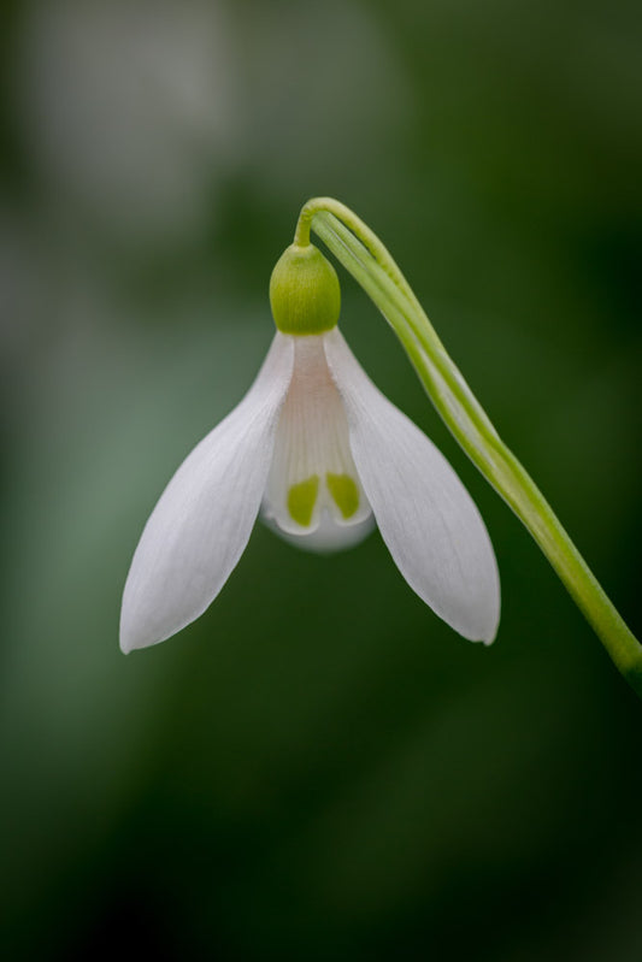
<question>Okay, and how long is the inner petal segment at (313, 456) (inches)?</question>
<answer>0.6in</answer>
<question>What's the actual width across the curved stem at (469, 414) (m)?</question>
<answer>0.002m</answer>
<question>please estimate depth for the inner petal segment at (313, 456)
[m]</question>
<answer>0.119m</answer>
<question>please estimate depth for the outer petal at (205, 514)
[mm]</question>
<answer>107mm</answer>
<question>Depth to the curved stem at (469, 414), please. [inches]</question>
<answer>4.2in</answer>
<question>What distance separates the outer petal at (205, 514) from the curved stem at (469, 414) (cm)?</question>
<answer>1.7cm</answer>
